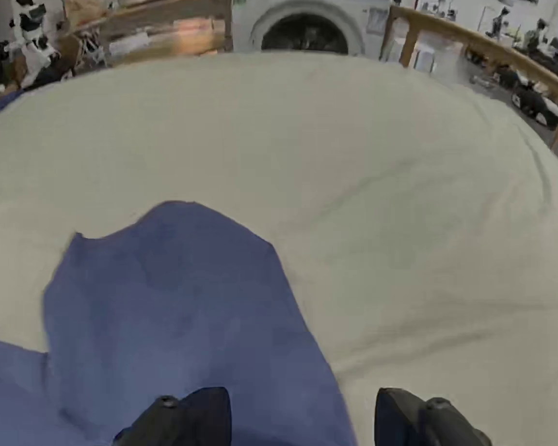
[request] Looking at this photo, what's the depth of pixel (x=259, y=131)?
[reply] Approximately 321 mm
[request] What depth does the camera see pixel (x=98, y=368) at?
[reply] Approximately 132 mm
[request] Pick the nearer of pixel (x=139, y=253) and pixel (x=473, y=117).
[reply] Pixel (x=139, y=253)
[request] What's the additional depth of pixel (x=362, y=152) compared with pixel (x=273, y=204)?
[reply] Approximately 59 mm
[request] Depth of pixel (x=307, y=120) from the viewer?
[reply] Approximately 342 mm
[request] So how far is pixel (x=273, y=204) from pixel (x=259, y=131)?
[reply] Approximately 127 mm
